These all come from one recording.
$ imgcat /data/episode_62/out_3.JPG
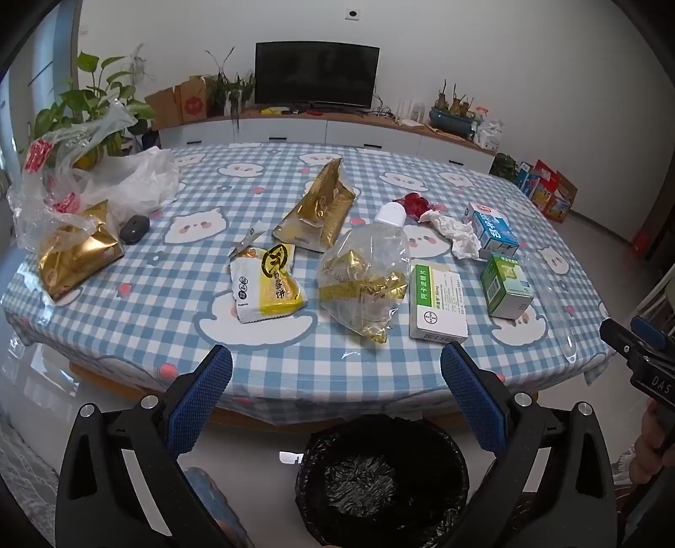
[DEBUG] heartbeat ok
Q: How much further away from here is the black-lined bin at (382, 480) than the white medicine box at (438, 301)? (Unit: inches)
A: about 8.6 in
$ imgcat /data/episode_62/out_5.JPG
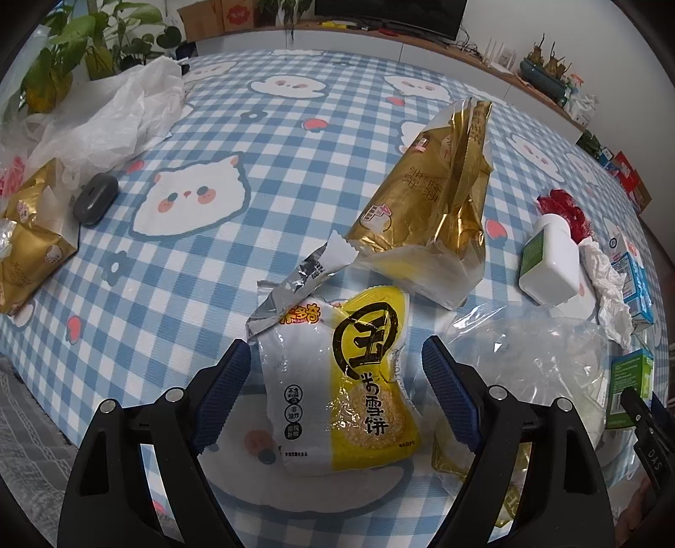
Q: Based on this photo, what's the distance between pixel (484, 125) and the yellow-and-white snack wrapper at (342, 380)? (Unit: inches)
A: about 6.5 in
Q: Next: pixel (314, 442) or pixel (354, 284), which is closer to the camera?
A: pixel (314, 442)
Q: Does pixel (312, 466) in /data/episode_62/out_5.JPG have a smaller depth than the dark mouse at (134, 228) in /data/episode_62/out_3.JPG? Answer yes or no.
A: yes
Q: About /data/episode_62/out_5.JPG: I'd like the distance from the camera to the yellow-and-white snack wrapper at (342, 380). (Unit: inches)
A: about 4.2 in
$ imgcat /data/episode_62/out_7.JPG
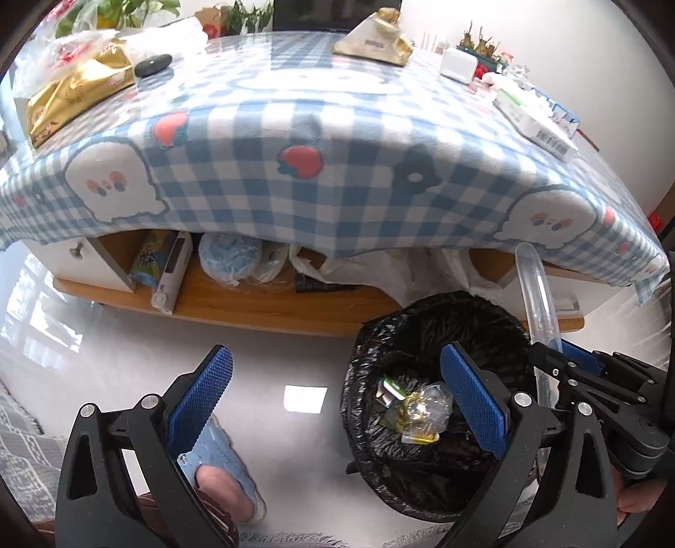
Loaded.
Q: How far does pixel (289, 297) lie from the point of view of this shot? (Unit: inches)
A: about 15.1 in
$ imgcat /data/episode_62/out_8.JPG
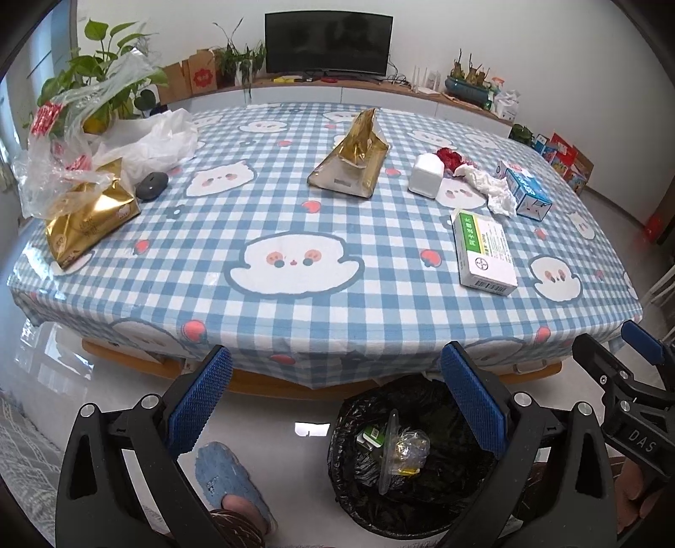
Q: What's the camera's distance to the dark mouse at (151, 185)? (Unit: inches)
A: about 11.3 in
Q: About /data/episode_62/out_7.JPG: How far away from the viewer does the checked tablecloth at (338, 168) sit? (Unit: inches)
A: about 5.0 in
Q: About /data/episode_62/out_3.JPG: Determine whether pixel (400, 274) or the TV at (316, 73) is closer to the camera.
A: pixel (400, 274)
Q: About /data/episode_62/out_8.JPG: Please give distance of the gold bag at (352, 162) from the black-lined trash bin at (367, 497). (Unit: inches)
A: about 21.0 in
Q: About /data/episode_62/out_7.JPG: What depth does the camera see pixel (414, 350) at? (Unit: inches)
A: about 15.0 in
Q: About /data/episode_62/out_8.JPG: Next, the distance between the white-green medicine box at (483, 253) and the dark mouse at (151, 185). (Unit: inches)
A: about 17.0 in
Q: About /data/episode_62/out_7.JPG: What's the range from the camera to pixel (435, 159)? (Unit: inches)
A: about 4.7 in
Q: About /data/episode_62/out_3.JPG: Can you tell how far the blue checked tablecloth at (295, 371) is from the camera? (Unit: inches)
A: about 8.9 in
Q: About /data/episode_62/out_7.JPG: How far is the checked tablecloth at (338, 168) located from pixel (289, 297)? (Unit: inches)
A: about 11.1 in
